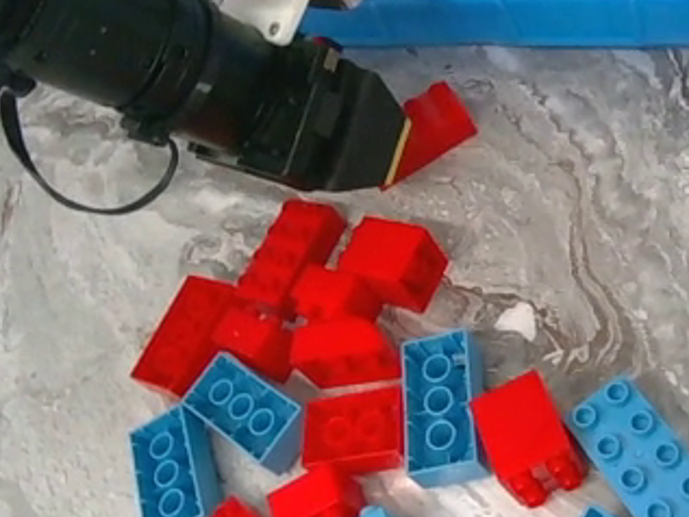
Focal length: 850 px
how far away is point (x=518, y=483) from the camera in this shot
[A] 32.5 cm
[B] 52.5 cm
[A]
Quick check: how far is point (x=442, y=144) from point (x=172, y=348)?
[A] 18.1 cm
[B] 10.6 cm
[A]
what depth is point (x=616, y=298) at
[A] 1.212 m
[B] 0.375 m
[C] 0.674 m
[B]
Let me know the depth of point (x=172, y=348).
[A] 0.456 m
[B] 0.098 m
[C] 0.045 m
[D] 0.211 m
[A]
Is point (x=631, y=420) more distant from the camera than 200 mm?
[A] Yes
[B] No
[A]
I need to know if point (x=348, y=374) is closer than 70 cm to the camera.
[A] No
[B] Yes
[B]
